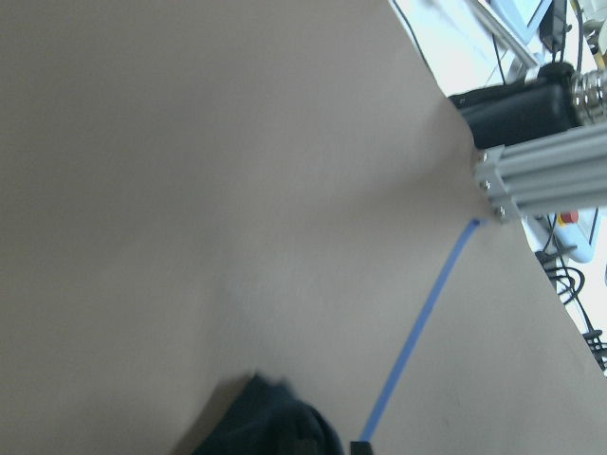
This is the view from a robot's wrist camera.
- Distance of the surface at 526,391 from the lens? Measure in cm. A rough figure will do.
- About 43 cm.
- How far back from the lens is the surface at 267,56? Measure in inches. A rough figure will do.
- About 11 in.
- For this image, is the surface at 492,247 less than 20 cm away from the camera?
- Nope.
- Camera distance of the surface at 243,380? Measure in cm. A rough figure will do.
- About 25 cm.
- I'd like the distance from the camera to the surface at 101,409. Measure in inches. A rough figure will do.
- About 8 in.
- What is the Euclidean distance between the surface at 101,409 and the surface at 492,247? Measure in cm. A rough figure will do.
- About 36 cm.
